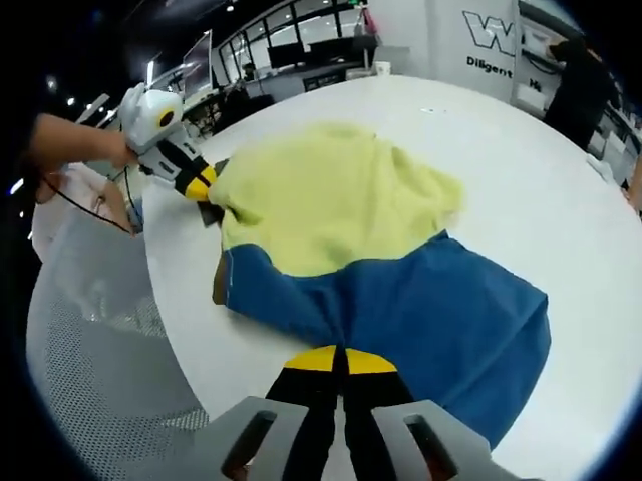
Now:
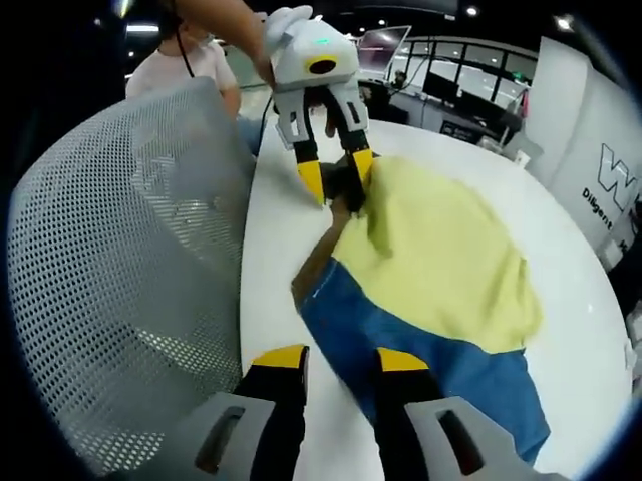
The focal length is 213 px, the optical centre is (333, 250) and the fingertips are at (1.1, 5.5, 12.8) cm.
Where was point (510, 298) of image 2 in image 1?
[397, 192]
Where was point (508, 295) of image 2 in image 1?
[392, 190]
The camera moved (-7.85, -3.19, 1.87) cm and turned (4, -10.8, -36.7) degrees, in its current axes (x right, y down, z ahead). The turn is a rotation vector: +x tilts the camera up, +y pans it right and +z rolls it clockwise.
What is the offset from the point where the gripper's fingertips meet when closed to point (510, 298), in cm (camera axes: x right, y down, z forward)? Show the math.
Match in image 1: (397, 192)
Lens distortion: too large to triangulate
Depth by eye: about 15.5 cm
Right of the camera: about 17.8 cm
Down from the camera: about 4.8 cm
Offset = (right, down, depth) - fingertips = (17.8, 4.8, 15.5) - (1.1, 5.5, 12.8) = (16.7, -0.7, 2.7) cm
Between the fingers? no
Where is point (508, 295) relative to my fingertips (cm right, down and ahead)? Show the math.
Match in image 1: (392, 190)
Lens distortion: too large to triangulate
Depth by eye: about 15.6 cm
Right of the camera: about 17.5 cm
Down from the camera: about 4.4 cm
Offset = (right, down, depth) - fingertips = (17.5, 4.4, 15.6) - (1.1, 5.5, 12.8) = (16.4, -1.1, 2.8) cm
Between the fingers? no
